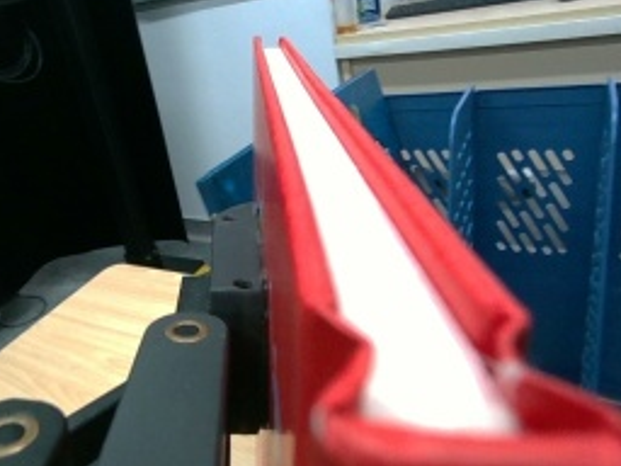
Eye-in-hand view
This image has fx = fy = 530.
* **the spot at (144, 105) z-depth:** 1.60 m
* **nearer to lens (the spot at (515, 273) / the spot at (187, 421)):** The spot at (187, 421)
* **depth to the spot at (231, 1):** 1.59 m
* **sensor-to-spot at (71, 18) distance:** 1.44 m
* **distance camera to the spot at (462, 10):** 1.55 m
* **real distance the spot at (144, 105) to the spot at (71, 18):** 0.33 m
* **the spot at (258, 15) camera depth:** 1.58 m
